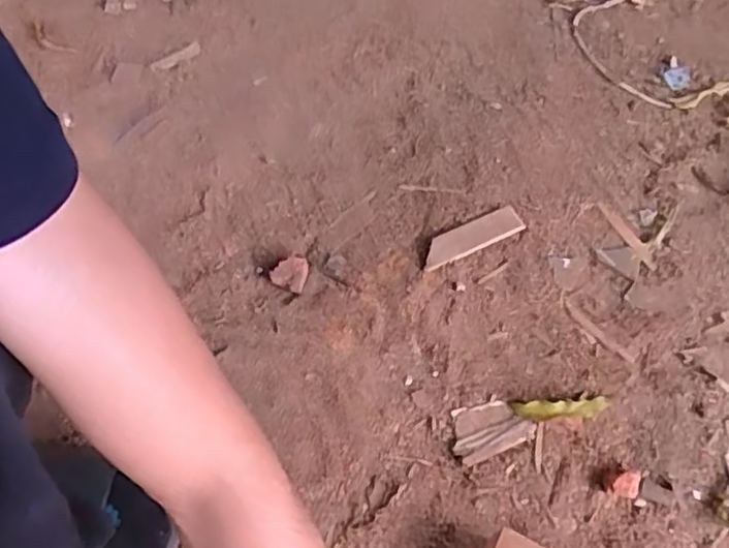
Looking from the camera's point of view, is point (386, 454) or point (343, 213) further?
point (343, 213)

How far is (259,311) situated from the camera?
73.6 centimetres

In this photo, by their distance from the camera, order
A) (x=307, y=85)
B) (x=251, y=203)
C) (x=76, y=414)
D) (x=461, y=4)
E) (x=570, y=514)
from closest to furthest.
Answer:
(x=76, y=414) → (x=570, y=514) → (x=251, y=203) → (x=307, y=85) → (x=461, y=4)

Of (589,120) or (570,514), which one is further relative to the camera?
(589,120)

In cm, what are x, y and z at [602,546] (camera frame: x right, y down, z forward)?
(22.2, 25.4, 61.7)

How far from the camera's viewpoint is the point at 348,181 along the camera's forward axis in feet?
2.746

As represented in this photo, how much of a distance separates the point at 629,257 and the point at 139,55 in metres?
0.758

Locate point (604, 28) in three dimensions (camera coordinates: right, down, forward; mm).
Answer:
(354, -361, 973)

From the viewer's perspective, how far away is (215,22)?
102.9 cm

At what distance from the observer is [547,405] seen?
67.1cm

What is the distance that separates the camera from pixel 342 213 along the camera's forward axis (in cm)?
81.7

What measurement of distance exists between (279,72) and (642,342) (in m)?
0.597

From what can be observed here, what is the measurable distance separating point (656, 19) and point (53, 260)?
1.008 metres

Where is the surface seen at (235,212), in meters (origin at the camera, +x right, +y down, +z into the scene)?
(-0.157, -0.075, 0.806)

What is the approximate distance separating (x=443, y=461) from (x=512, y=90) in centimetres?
52.3

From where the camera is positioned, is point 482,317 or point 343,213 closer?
point 482,317

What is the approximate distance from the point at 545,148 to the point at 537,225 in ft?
0.406

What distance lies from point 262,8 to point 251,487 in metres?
0.876

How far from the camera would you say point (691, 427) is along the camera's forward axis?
681mm

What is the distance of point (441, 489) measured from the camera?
63.5 centimetres

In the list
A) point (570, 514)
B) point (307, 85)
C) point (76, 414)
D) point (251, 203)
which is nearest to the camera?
point (76, 414)

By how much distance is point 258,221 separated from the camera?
801mm

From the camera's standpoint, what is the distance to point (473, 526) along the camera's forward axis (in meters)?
0.621
